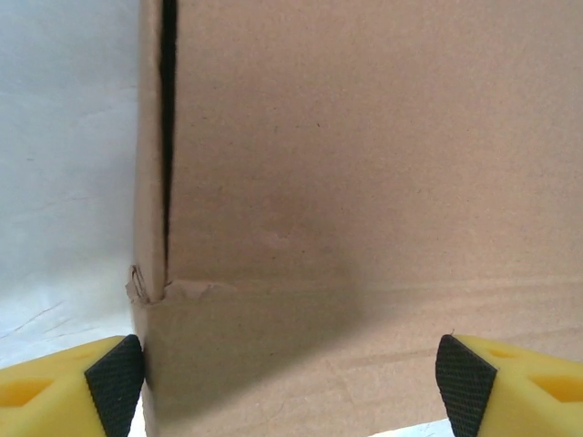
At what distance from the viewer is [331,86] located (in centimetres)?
12.5

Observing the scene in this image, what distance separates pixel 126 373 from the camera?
0.084 meters

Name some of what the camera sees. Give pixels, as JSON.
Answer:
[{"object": "paper box", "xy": [300, 319]}]

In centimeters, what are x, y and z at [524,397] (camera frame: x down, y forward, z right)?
(3.0, 6.1, 4.1)

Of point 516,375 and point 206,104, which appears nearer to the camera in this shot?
point 516,375

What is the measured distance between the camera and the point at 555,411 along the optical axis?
56 millimetres

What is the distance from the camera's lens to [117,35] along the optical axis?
12.3 cm

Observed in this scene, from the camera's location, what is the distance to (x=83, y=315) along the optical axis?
12.7cm

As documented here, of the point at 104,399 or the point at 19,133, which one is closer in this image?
the point at 104,399

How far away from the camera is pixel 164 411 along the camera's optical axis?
0.102 metres

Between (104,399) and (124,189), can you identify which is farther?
(124,189)

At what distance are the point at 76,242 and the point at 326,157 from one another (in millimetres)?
92

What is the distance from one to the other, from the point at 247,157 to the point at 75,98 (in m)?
0.063

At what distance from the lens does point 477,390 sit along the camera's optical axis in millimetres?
75

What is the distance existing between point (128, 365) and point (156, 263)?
0.028m

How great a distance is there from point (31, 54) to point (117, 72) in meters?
0.025

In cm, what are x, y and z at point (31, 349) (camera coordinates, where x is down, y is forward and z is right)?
(4.4, 12.1, -8.7)

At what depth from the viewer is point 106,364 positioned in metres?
0.076
